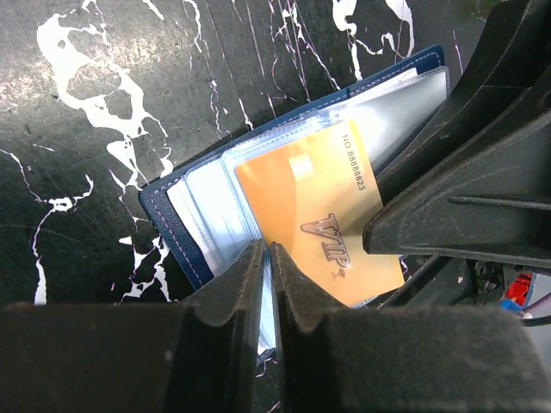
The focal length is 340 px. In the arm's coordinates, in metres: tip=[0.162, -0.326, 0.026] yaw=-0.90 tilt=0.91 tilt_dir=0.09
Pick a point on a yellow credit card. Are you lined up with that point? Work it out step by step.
Yellow credit card: pixel (311, 189)
Going straight down, the gripper lands at: (264, 250)
Offset right in the image ≈ 0.018 m
Offset up in the image ≈ 0.027 m
Image right, in the arm's axes = (cos(yaw), sin(yaw)) = (cos(-0.90), sin(-0.90)) = (0.622, -0.783)
Image up, in the arm's axes = (-sin(yaw), cos(yaw)) = (0.783, 0.622)
Move = offset right × image right + offset up × image up = 0.018 × (0.622, -0.783) + 0.027 × (0.783, 0.622) = (0.032, 0.003) m
New position = tip + move = (0.162, -0.326) + (0.032, 0.003) = (0.194, -0.323) m
Distance to move = √(0.032² + 0.003²) = 0.032 m
Lined up (within 0.02 m)? 0.032 ≥ 0.02, so no
